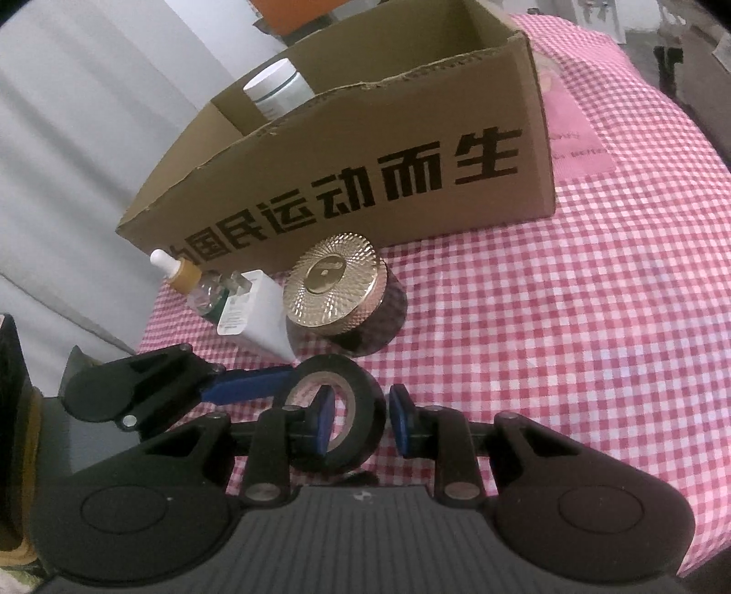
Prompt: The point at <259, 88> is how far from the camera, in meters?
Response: Its depth is about 0.242 m.

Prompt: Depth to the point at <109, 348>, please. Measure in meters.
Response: About 0.883 m from the camera.

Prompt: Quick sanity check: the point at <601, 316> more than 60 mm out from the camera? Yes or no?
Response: Yes.

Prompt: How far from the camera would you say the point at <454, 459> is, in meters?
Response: 0.068 m.

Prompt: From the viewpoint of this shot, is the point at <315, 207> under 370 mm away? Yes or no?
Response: Yes.

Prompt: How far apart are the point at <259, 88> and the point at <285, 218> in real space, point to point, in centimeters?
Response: It comes to 15.2 cm.

